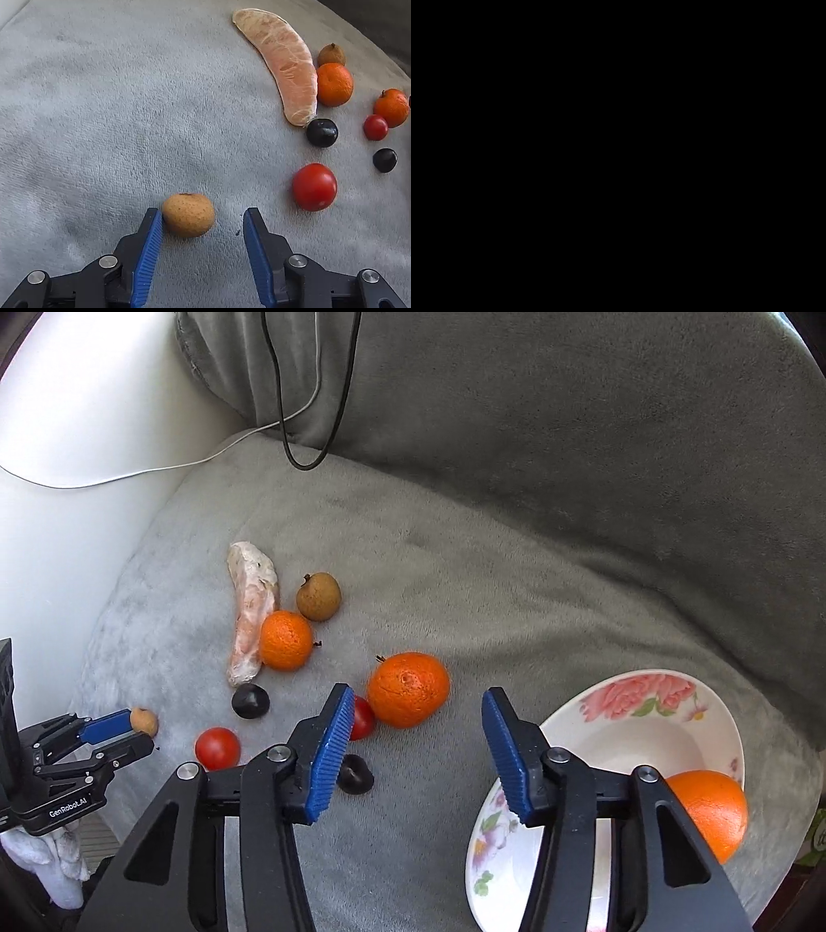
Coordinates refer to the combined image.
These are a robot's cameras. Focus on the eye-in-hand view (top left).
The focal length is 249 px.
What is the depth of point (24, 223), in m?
0.11
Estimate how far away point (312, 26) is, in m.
0.22
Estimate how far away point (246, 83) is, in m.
0.18
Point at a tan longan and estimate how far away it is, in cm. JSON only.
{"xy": [188, 216], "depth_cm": 12.0}
